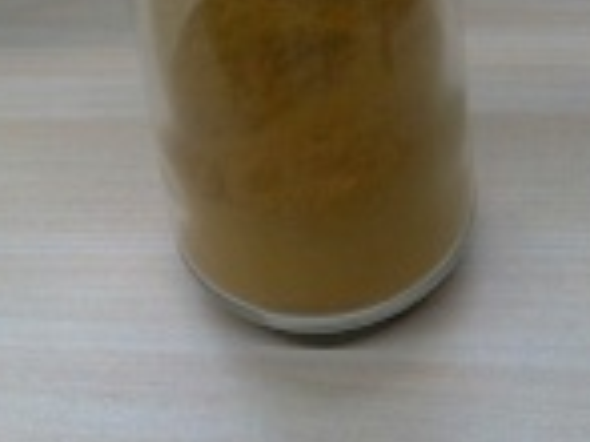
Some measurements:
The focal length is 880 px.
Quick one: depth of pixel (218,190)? Around 0.154 m.
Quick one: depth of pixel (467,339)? Around 0.169 m.
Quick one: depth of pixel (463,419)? Around 0.156 m.
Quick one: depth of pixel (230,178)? Around 0.151 m.
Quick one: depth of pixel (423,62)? Around 0.149 m.
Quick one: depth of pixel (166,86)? Around 0.148 m.
